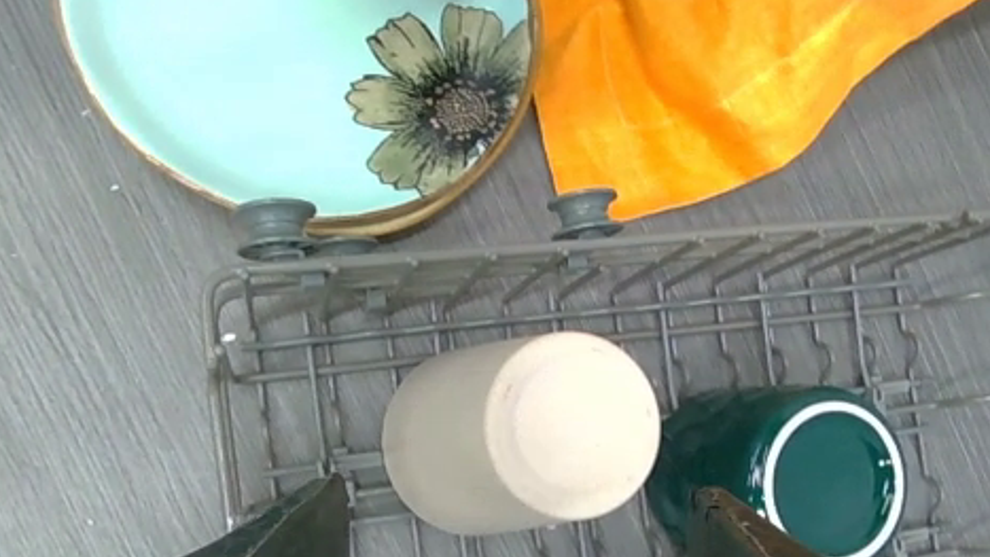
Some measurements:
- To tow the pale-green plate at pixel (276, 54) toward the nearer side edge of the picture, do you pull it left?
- yes
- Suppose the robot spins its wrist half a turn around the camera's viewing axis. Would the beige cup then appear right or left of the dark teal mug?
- right
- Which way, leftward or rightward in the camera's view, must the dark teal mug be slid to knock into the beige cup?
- leftward
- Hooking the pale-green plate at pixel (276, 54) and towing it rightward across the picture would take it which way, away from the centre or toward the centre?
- toward the centre
